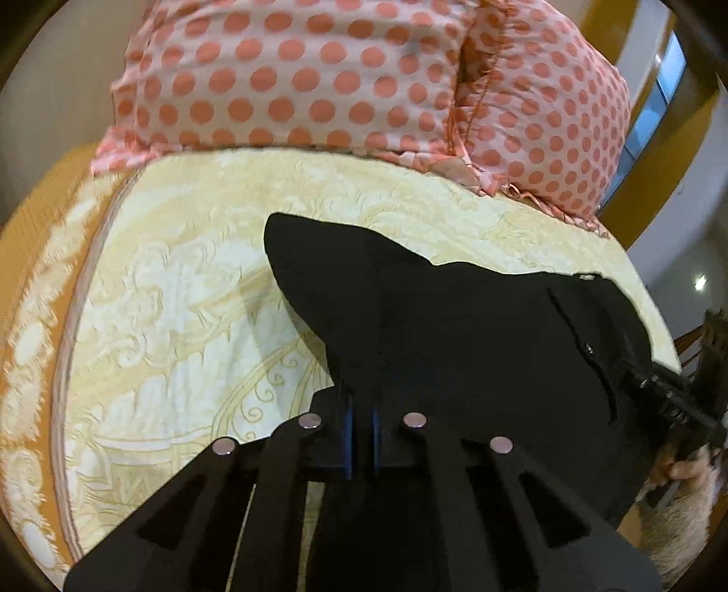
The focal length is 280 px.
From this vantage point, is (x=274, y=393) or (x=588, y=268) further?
(x=588, y=268)

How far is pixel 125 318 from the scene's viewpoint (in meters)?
0.125

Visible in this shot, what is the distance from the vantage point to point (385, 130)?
0.284 meters

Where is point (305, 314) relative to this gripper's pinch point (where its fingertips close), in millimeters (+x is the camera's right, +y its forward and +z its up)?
(-27, 4, 27)

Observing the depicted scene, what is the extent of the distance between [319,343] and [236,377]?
49 millimetres

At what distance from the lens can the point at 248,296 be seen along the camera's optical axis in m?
0.158

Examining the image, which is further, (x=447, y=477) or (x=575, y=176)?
(x=575, y=176)

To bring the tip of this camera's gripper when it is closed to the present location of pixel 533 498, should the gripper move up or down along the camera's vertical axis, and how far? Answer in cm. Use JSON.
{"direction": "down", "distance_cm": 1.7}

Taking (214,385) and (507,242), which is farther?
(507,242)

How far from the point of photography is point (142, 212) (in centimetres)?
17.5

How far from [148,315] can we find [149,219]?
9.6 centimetres

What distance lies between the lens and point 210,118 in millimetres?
223

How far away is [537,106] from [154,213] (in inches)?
19.20

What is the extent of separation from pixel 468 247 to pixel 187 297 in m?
0.234

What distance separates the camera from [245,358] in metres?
0.136

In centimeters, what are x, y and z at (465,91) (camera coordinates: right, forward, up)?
(16.6, 33.6, 33.3)

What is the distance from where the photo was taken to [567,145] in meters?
0.304

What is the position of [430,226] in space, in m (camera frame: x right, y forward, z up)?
(0.064, 0.249, 0.067)

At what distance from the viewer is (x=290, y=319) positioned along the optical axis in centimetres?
15.7

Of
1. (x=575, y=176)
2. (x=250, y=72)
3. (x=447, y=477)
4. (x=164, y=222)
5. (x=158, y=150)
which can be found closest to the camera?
(x=447, y=477)

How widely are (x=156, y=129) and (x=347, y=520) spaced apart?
38.7cm

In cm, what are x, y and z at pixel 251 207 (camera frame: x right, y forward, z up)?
(-8.9, 20.5, 7.3)

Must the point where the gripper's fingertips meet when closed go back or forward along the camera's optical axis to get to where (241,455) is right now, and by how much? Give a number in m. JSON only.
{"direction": "back", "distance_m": 0.065}

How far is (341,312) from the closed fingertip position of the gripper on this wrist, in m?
0.030

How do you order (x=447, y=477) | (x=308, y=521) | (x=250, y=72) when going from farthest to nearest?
(x=250, y=72) → (x=308, y=521) → (x=447, y=477)

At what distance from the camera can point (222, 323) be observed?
14.3 cm

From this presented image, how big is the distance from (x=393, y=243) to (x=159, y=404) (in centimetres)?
17.0
